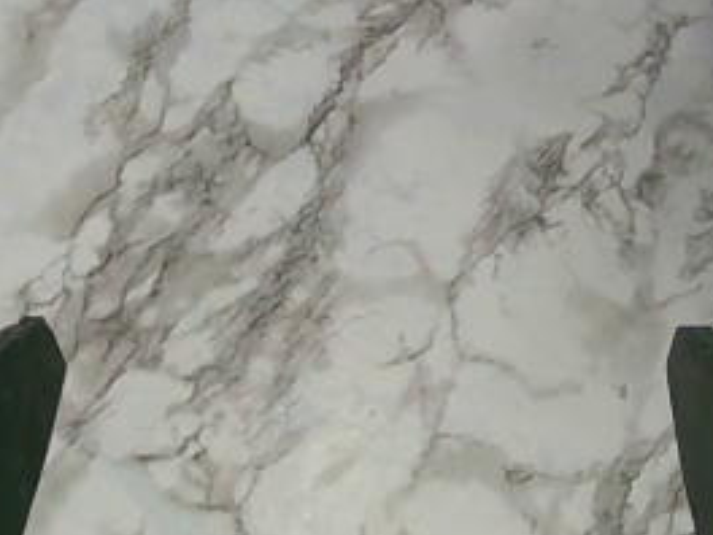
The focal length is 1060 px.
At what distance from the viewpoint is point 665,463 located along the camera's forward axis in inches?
18.27

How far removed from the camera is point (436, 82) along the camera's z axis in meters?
0.567

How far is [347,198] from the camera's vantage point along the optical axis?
51.3 centimetres

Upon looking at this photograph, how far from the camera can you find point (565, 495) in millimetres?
447

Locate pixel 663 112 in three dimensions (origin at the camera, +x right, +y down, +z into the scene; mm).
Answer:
(174, -88, 589)

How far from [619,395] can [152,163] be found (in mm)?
243

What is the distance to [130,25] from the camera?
1.805ft

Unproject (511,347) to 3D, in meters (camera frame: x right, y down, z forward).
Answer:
(0.071, 0.036, 0.483)

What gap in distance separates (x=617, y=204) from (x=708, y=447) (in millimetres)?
428

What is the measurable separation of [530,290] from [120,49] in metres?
0.239

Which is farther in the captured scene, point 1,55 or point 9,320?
point 1,55

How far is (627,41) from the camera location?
0.616m

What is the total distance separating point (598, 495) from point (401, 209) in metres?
0.163

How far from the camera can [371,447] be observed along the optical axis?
44.4 cm

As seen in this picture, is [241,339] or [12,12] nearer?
[241,339]

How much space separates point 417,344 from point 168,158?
148mm

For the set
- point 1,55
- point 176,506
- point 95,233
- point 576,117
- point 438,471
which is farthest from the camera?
point 576,117

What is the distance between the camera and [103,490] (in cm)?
41.4

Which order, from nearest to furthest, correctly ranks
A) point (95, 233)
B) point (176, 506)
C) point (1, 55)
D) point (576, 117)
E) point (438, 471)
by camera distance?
point (176, 506) < point (438, 471) < point (95, 233) < point (1, 55) < point (576, 117)

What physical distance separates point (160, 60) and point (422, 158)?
142mm

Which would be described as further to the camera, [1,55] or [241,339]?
[1,55]

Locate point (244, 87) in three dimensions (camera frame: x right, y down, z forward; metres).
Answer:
(-0.057, -0.092, 0.541)

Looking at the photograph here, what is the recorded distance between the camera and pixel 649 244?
0.533 m
